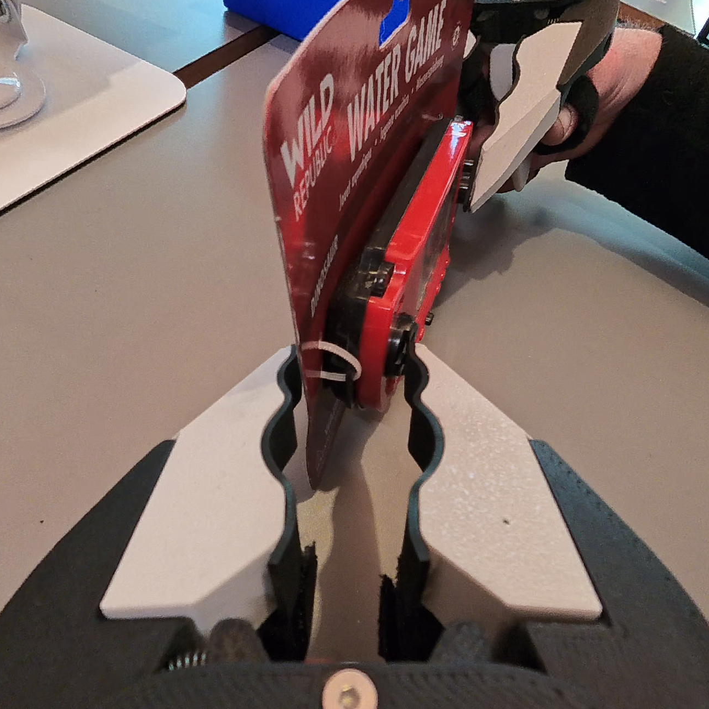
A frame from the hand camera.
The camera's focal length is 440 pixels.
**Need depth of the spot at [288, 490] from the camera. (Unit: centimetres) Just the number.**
8.0

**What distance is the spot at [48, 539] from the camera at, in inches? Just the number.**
5.8

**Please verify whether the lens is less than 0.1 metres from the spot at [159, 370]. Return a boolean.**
False

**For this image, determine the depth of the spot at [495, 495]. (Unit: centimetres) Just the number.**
7.8

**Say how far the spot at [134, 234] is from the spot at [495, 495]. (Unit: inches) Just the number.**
9.3

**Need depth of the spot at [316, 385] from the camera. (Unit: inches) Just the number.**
5.4

